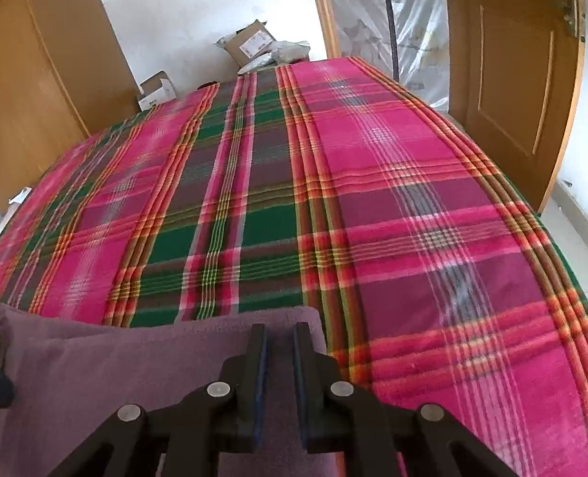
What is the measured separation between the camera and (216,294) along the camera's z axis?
0.550 ft

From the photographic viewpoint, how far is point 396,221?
0.589 feet

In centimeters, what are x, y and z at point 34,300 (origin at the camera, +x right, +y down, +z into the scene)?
(-26.0, 5.8, 20.2)

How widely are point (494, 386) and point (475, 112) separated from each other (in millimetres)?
1725

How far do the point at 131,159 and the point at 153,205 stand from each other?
0.527 ft

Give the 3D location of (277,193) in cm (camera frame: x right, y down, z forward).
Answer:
(-1.2, -3.5, 22.4)

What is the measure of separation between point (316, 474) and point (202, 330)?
0.095 meters

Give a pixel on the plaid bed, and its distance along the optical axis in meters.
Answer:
[332,217], 0.193 meters

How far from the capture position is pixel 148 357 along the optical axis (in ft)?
0.454

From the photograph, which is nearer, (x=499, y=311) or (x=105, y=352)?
(x=499, y=311)

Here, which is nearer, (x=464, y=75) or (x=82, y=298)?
(x=82, y=298)

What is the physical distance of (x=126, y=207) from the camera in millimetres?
264

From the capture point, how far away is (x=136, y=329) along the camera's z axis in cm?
15.3

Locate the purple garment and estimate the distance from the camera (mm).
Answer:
(118, 365), 136 mm

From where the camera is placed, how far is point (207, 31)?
1072 millimetres

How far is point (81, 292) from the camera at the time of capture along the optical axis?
0.194 metres

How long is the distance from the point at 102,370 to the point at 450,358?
19.0 centimetres

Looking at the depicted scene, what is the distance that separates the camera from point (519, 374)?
0.097 meters

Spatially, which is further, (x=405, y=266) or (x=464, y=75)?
(x=464, y=75)
